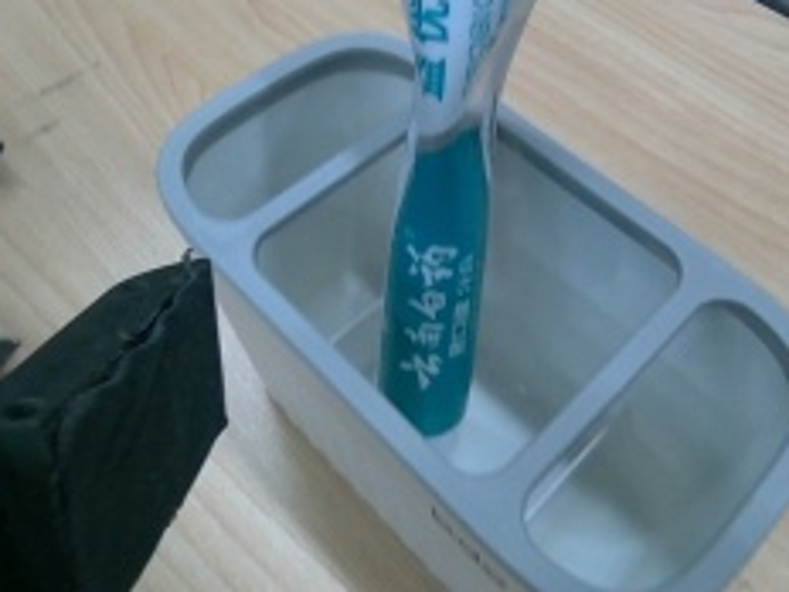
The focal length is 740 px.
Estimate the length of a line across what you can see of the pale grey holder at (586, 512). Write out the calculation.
True span: about 14.8 cm
Opposite edges: (248, 81), (736, 570)
Span in the image = sqrt((736 - 248)^2 + (570 - 81)^2) = 691 px
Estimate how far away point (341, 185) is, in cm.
17.4
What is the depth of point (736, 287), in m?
0.153
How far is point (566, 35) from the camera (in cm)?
35.9
